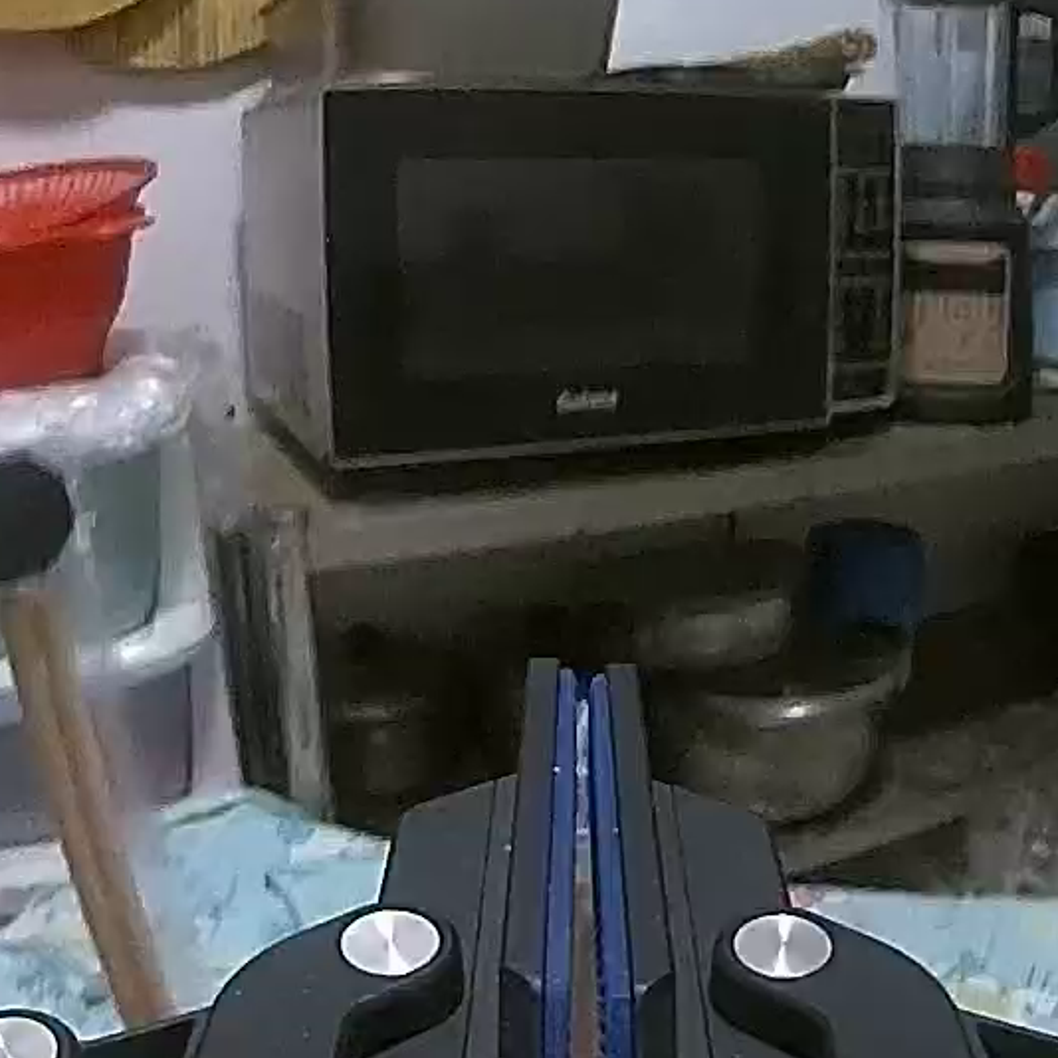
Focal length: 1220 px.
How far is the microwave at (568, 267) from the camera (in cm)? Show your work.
Actual span ≈ 25.8 cm
Endpoints: (568, 84), (568, 452)
Span in pixels = 452 - 84 = 368 px
Depth = focal length × actual span / span in pixels = 1220 × 25.8 / 368 = 85.5 cm
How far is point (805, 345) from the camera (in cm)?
92.0
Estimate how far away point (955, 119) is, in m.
1.02
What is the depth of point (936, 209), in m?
1.01
